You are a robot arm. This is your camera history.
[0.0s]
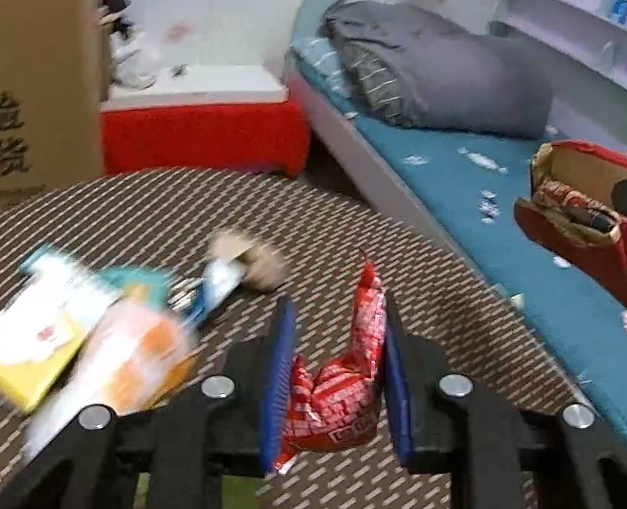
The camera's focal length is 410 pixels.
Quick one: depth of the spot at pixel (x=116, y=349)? 19 centimetres
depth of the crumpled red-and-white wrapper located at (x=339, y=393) 10 centimetres
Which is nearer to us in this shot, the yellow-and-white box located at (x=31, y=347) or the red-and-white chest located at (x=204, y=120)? the yellow-and-white box
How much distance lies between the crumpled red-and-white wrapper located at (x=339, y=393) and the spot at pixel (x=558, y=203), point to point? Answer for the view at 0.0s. 19 centimetres
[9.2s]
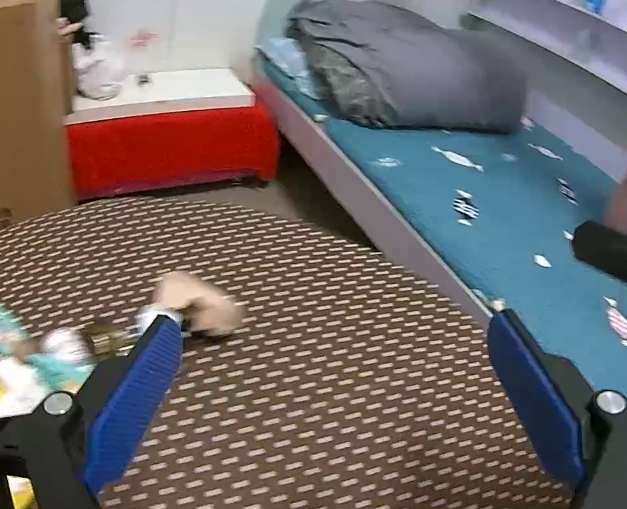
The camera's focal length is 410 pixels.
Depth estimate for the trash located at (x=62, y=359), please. 22 centimetres
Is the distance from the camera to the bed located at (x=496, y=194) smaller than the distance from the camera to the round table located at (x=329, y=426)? no
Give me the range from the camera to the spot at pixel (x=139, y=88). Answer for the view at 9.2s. 128 centimetres
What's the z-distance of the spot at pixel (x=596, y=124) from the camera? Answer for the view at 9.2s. 145 centimetres
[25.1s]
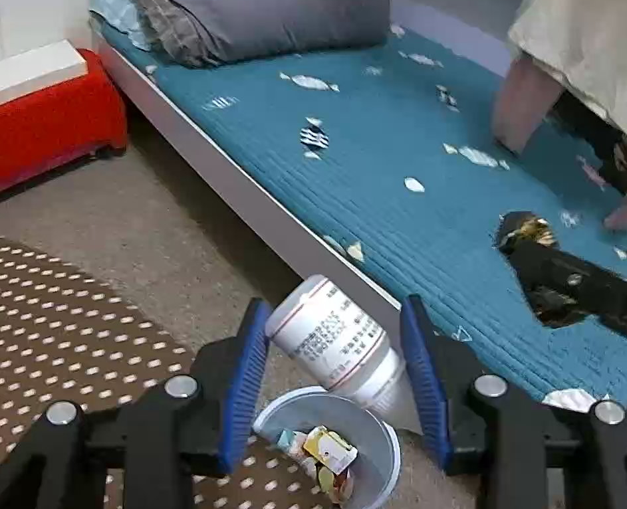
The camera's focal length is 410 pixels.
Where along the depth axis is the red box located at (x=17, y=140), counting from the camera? 102 centimetres
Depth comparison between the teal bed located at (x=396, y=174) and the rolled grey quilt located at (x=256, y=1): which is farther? the rolled grey quilt
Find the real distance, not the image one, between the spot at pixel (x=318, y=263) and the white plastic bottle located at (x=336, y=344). 64 centimetres
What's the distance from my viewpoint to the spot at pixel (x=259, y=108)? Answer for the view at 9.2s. 142 centimetres
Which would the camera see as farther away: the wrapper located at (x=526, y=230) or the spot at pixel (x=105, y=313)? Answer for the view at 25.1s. the spot at pixel (x=105, y=313)
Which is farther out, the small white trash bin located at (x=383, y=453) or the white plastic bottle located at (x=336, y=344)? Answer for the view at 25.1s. the small white trash bin
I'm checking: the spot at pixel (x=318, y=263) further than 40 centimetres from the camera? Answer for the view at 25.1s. yes
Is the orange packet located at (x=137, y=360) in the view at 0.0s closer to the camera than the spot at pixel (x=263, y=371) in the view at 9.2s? yes
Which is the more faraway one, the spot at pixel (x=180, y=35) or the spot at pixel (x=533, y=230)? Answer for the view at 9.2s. the spot at pixel (x=180, y=35)
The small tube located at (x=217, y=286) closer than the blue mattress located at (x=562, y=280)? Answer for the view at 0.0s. yes
